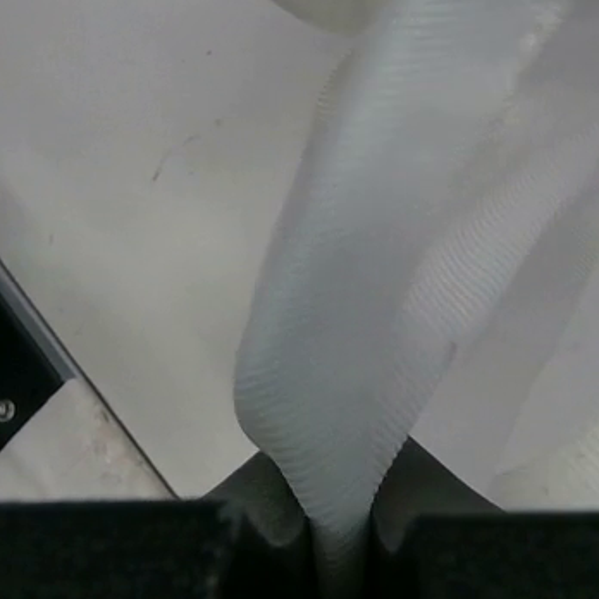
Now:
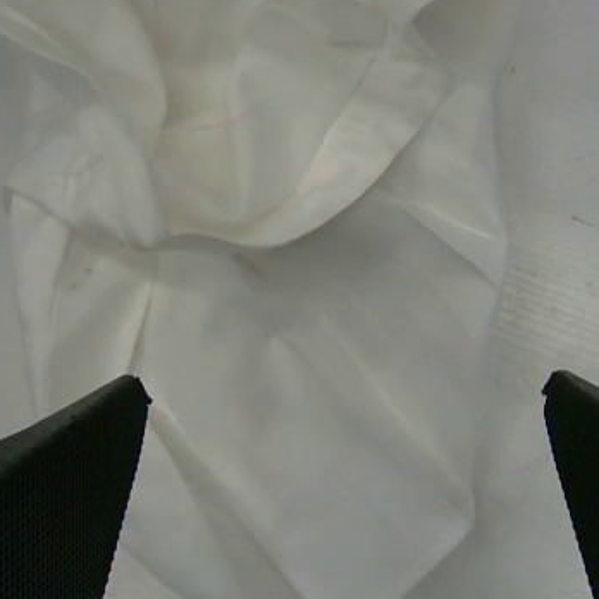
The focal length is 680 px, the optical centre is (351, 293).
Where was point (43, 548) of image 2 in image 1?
on the gripper
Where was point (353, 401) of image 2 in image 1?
out of view
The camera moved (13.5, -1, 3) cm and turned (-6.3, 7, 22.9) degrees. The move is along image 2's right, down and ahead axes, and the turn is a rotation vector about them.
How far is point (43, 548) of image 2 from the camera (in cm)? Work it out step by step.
Same point in image 1: it moves with the camera, so can't triangulate
Depth ~ 10.0 cm
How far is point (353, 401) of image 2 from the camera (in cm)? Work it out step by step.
Same point in image 1: out of view, so can't triangulate
Depth ~ 31.3 cm
